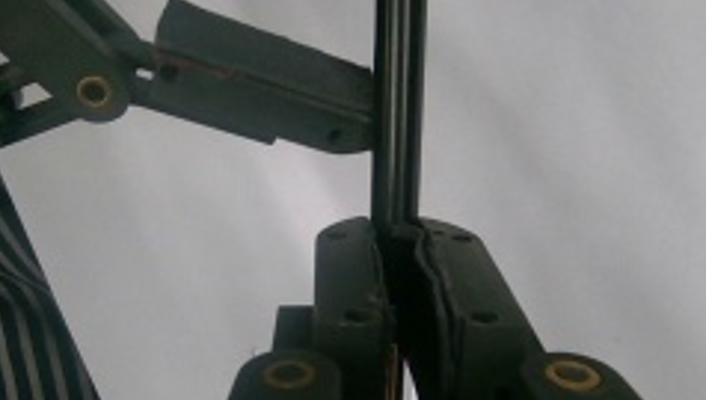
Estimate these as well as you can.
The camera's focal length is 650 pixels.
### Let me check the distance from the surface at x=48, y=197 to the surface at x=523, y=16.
16.3 cm

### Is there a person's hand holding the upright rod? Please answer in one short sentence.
No, there is no hand in view.

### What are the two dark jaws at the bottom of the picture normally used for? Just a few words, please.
Gripping and holding objects

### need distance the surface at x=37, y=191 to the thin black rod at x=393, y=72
17.5 cm

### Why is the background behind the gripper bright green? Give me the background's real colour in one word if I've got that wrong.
Grey

